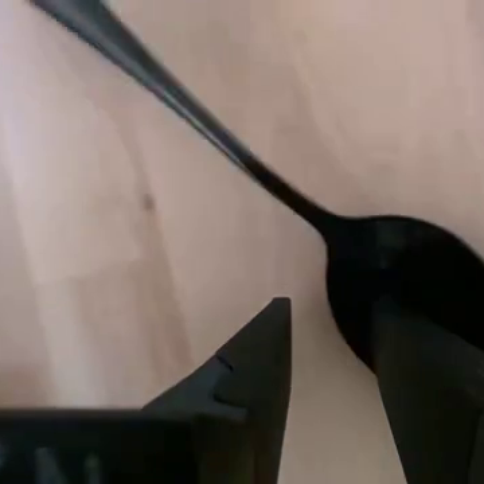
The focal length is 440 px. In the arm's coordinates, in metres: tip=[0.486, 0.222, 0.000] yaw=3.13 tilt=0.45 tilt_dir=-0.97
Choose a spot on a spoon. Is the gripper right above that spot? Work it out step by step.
Spoon: at (414, 288)
Spot straight below the gripper: (335, 315)
Error right in the image ~ 0.020 m
Error up in the image ~ 0.008 m
Image right, in the arm's axes = (cos(yaw), sin(yaw)) = (cos(3.13), sin(3.13)) = (-1.000, 0.012)
Image up, in the arm's axes = (-sin(yaw), cos(yaw)) = (-0.012, -1.000)
Move = error right * image right + error up * image up = 0.020 * (-1.000, 0.012) + 0.008 * (-0.012, -1.000) = (-0.020, -0.008) m
New position = tip + move = (0.486, 0.222) + (-0.020, -0.008) = (0.466, 0.214) m
Length of the move = sqrt((-0.020)**2 + (-0.008)**2) = 0.022 m
Lined up (within 0.02 m)? 0.022 >= 0.02, so no
